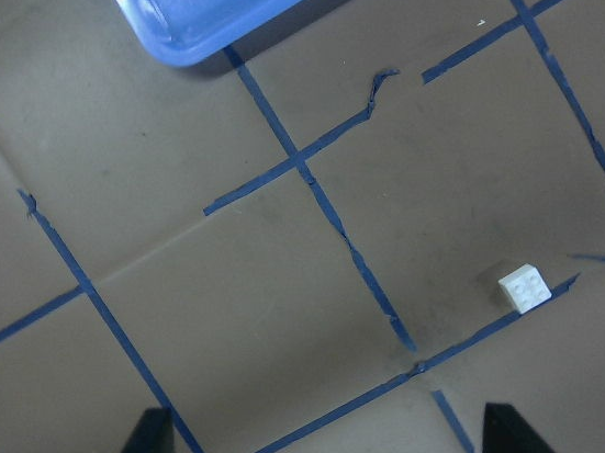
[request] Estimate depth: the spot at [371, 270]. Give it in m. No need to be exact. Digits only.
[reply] 0.49
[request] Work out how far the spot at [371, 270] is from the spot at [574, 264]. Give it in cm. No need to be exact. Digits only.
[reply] 19
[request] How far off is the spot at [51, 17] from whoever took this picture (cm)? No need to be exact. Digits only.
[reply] 46
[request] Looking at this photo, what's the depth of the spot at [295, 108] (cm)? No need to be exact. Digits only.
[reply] 47
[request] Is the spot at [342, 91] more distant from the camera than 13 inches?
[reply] yes
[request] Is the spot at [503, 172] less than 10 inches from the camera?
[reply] no
